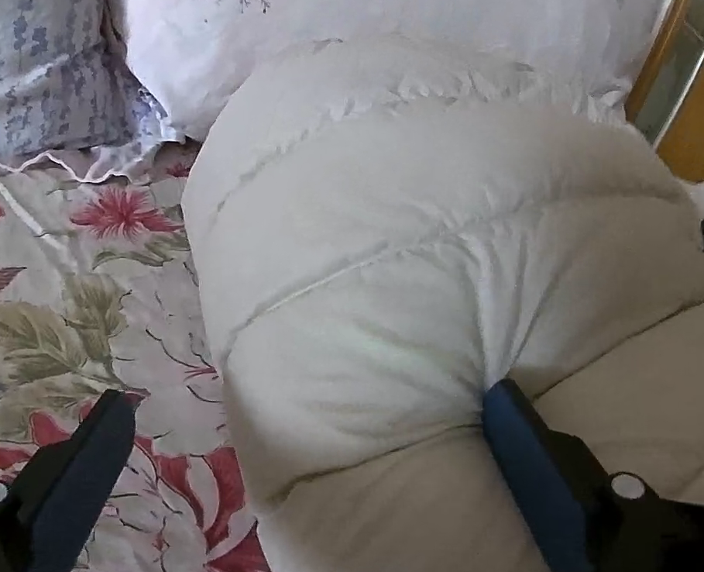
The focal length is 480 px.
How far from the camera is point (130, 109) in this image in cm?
26.2

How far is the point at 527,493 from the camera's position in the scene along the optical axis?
85 millimetres

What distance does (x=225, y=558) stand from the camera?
13.3 cm

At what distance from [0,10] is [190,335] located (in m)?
0.202

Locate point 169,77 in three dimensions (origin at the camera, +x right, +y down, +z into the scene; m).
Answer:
(-0.103, -0.119, 0.240)

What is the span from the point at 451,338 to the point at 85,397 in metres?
0.134

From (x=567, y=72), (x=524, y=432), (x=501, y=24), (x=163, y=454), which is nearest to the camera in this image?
(x=524, y=432)

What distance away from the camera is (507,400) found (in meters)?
0.101

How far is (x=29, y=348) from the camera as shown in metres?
0.157

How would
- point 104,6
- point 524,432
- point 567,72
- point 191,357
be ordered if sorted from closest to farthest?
point 524,432
point 191,357
point 104,6
point 567,72

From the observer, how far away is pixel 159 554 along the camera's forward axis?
12.6 cm

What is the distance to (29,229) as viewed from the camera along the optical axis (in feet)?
0.650

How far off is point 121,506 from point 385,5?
0.290 m

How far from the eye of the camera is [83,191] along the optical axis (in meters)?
0.229

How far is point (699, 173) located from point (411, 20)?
5.480 feet

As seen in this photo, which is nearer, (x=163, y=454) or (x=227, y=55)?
(x=163, y=454)

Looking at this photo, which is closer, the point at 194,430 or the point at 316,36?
the point at 194,430

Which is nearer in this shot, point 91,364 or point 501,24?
point 91,364

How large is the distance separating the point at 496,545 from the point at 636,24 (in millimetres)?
482

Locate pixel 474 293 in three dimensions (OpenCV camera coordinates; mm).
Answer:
(28, 2, 106)

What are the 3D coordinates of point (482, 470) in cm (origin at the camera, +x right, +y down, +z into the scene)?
(2.9, 4.0, 9.6)

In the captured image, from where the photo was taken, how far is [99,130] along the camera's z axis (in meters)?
0.255

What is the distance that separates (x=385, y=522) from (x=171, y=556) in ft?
0.275
